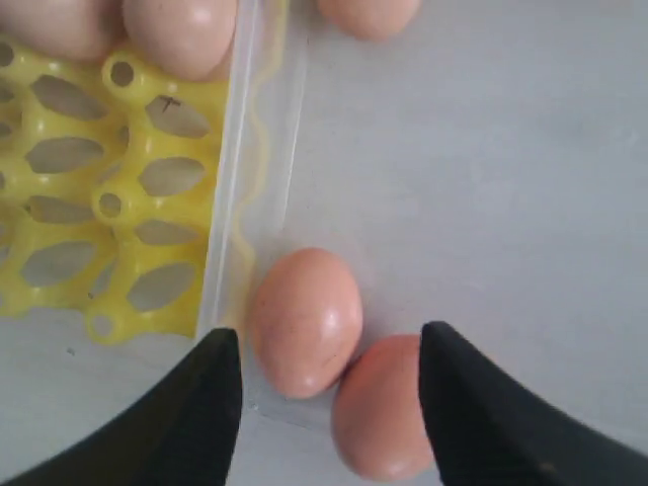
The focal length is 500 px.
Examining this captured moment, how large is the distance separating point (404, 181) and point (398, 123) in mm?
25

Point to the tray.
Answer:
[110,201]

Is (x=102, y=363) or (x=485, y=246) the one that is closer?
(x=485, y=246)

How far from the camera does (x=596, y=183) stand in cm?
19.6

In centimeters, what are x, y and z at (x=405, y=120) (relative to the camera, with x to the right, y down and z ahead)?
(3.5, -4.2, 20.9)

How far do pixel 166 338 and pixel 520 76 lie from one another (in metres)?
0.194

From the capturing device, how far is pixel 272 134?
0.208 m

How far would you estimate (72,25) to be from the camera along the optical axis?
0.168m

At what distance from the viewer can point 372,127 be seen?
0.211m

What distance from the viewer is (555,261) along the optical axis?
0.201 m

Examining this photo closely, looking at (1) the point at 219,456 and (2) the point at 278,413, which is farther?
(2) the point at 278,413

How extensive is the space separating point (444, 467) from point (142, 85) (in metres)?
0.152

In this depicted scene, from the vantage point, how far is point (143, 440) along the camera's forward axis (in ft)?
0.238

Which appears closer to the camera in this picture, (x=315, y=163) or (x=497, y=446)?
(x=497, y=446)

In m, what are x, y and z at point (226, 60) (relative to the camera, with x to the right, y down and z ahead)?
(-0.033, -0.055, 0.171)

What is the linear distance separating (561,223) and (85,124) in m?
0.198

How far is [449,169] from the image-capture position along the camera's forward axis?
0.677ft

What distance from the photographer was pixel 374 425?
172mm
